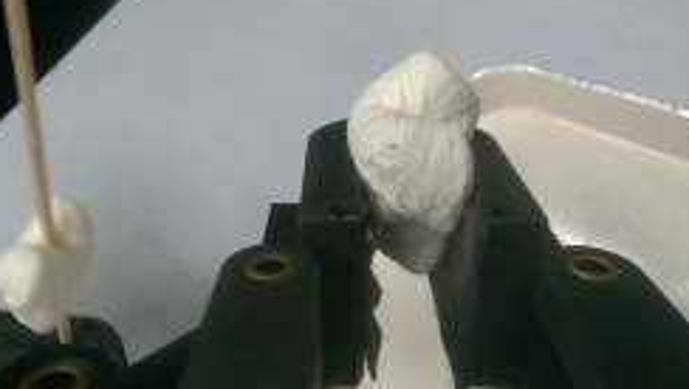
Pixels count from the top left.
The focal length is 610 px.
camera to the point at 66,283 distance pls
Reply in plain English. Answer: 5.5 inches, roughly.
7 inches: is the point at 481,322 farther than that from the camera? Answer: No
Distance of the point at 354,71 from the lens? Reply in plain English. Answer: Depth: 11.8 inches.
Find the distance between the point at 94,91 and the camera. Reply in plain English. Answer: Approximately 15.8 inches.
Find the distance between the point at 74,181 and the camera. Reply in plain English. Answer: About 14.0 inches from the camera.
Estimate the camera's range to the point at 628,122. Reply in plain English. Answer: 8.4 inches from the camera.
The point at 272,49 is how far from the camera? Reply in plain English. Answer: I'd estimate 13.4 inches.
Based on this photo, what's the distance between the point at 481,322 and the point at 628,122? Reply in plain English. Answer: Looks like 6.3 inches.
